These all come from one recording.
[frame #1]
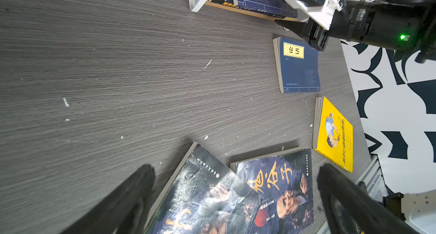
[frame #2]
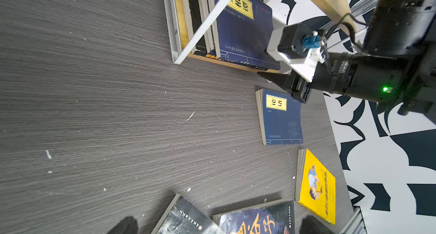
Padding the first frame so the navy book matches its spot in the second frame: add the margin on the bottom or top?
top

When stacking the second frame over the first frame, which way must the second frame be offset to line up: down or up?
up

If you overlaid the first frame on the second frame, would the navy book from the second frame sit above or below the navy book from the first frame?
below

